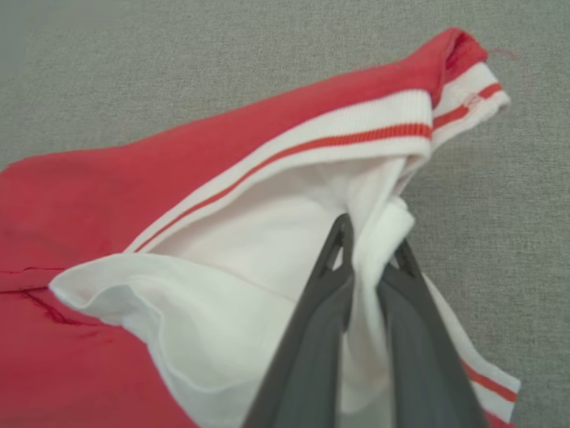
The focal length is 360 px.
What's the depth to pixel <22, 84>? about 305 mm
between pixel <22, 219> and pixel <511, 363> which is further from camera pixel <22, 219>
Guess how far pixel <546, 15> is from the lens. about 190 mm
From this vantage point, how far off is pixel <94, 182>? about 218 mm
